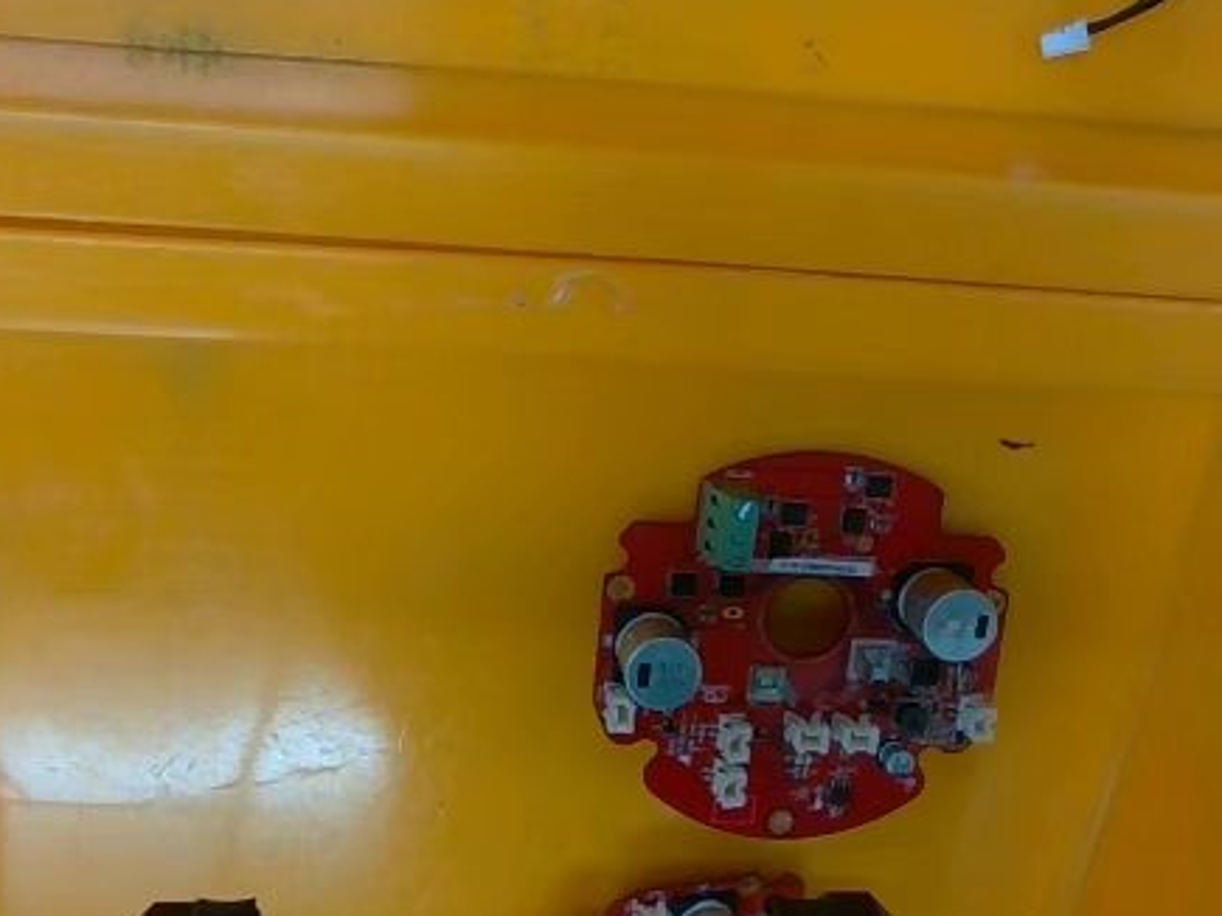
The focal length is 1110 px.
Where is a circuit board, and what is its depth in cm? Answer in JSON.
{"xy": [799, 642], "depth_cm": 25.0}
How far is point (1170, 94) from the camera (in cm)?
21.4
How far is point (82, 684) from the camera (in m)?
0.25
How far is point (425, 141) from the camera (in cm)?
15.0
